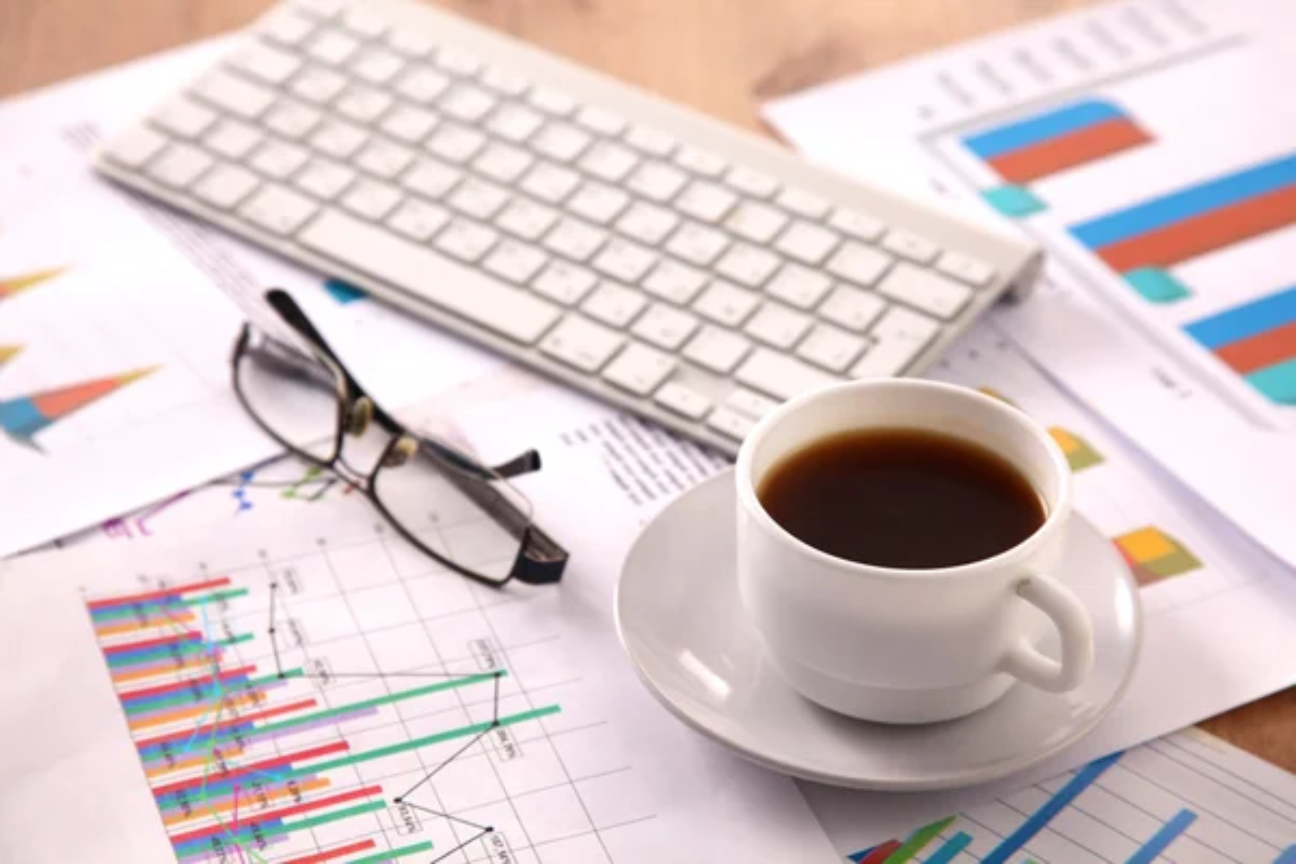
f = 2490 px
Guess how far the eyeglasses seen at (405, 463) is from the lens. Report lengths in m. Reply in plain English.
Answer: Relative to the camera, the eyeglasses seen at (405, 463) sits at a depth of 0.791 meters.
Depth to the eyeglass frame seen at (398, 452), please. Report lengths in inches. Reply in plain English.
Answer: The camera sees the eyeglass frame seen at (398, 452) at a depth of 31.0 inches.
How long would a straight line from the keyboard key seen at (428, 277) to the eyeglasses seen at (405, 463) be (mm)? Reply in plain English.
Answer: In the real scene, the keyboard key seen at (428, 277) and the eyeglasses seen at (405, 463) are separated by 90 millimeters, point to point.
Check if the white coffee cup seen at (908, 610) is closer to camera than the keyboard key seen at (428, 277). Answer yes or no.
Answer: yes
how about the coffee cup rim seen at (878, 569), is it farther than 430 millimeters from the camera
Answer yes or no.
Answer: yes
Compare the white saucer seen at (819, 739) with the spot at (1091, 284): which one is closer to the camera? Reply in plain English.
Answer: The nearer to the camera, of the white saucer seen at (819, 739) and the spot at (1091, 284), is the white saucer seen at (819, 739).
